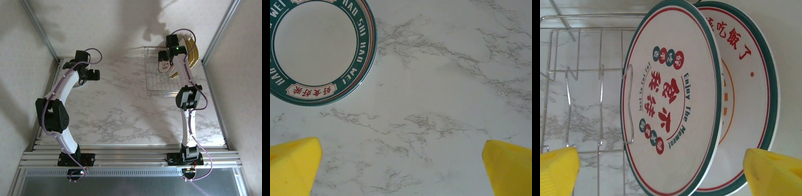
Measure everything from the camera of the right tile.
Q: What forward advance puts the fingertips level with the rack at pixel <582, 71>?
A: 186 mm
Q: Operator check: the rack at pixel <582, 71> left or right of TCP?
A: Left
